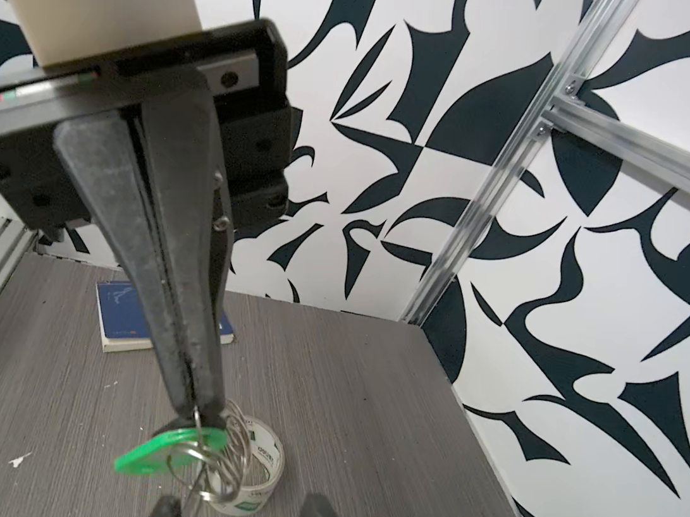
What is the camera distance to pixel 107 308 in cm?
54.0

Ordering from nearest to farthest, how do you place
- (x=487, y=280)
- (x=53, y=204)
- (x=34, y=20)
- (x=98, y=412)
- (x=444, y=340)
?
(x=34, y=20)
(x=53, y=204)
(x=98, y=412)
(x=487, y=280)
(x=444, y=340)

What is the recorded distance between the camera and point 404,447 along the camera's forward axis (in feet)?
2.000

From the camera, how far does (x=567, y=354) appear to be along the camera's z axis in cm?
64.3

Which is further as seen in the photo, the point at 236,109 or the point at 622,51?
the point at 622,51

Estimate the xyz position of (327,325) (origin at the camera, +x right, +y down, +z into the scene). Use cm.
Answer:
(-3.7, 11.1, 74.8)

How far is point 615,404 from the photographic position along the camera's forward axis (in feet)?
1.904

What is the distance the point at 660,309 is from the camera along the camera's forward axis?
566 mm

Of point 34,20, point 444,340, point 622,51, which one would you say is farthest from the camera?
point 444,340

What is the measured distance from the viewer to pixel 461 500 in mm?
583

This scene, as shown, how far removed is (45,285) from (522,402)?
0.710 m

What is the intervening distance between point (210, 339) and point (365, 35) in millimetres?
599

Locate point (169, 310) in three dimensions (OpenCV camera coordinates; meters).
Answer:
(-0.045, 0.012, 0.102)

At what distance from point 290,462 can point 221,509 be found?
0.109 meters

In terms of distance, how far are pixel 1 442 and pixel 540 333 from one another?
2.287 ft

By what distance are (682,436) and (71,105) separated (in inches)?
24.46

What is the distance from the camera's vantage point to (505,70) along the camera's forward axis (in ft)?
2.309

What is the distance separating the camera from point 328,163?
0.706m

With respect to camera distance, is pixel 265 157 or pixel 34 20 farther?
pixel 265 157

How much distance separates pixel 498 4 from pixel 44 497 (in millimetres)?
780

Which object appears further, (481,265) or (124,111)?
(481,265)

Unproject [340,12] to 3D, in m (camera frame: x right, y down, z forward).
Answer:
(-0.013, -0.308, 0.593)

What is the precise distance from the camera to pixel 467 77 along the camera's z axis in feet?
2.270
